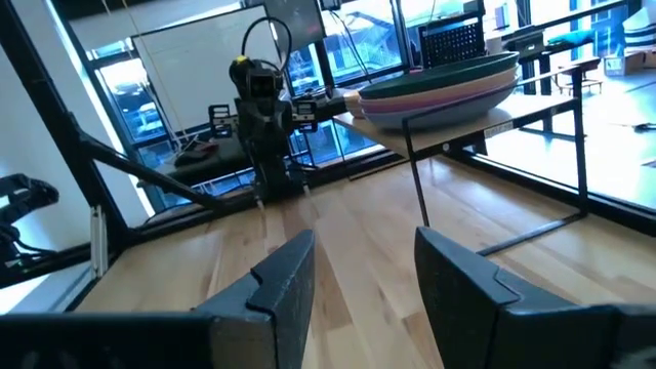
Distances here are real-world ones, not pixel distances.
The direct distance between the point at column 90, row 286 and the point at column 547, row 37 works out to 311.5 cm.
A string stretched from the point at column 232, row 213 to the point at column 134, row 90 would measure 200.0 cm.
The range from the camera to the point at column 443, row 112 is 34.9 cm.
